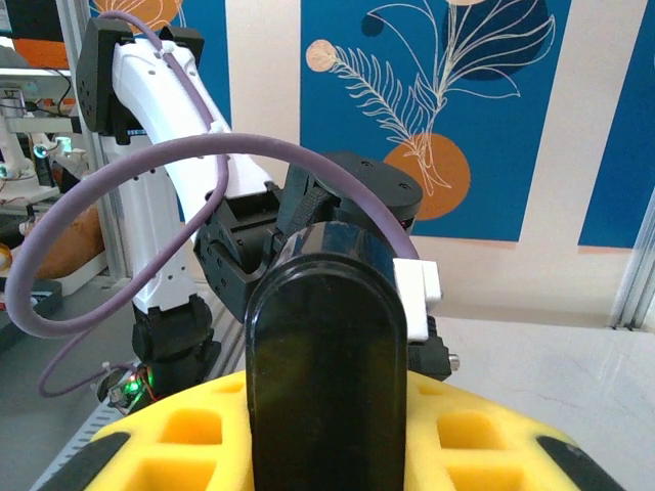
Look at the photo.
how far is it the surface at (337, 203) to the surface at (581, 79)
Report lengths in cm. Straight line: 66.4 cm.
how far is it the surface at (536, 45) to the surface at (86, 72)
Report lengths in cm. Straight line: 63.2 cm.
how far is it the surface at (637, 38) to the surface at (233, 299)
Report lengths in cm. Straight line: 73.6 cm.
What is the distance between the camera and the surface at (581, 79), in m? It's 0.641 m away.
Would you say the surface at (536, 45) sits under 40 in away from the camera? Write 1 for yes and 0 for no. 1
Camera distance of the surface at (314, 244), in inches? I'd say 2.8 in.
